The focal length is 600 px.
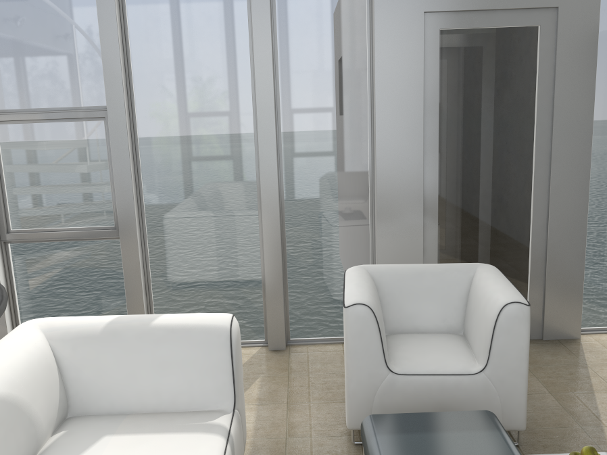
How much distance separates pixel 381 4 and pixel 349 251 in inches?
60.8

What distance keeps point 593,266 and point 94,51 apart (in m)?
3.51

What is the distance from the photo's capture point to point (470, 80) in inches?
145

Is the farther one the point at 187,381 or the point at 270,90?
the point at 270,90

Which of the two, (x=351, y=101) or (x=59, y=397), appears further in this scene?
(x=351, y=101)

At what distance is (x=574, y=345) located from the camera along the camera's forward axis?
387 cm

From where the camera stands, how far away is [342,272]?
158 inches

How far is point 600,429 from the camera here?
2862mm

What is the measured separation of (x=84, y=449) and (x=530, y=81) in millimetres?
3168

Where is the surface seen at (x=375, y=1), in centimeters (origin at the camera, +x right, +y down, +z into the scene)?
(43, -134, 357)

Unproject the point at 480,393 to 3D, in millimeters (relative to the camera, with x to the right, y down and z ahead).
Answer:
(796, 743, 2680)

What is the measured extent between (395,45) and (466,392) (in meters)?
2.07

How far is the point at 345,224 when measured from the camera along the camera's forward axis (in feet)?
12.9

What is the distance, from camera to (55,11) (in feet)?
12.1

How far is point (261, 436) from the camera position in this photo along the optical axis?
2.91m

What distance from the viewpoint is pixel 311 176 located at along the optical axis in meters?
3.88

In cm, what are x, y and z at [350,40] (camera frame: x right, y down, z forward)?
(29, -115, 372)

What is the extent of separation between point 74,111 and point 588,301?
3588 mm

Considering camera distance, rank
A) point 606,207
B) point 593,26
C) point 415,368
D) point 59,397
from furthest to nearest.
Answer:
point 606,207 → point 593,26 → point 415,368 → point 59,397

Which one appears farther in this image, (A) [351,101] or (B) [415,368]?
(A) [351,101]

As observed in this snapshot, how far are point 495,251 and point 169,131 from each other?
7.33ft

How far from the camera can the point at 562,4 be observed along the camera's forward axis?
11.8 ft

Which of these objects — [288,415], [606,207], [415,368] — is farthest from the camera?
[606,207]
